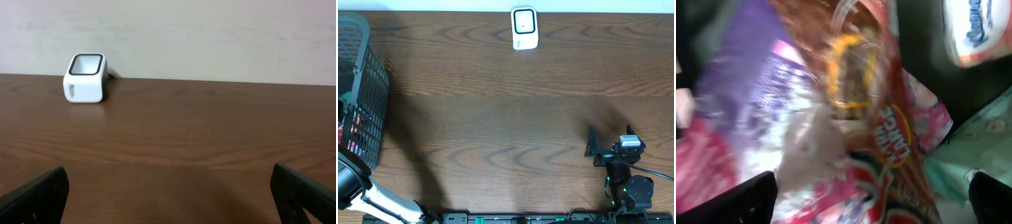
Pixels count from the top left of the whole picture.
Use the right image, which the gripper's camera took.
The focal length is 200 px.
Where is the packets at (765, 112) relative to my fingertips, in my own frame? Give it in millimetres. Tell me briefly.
49 mm to the left, 31 mm up and 13 mm forward.
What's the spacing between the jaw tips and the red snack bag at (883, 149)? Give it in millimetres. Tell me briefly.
About 18 mm straight-line.
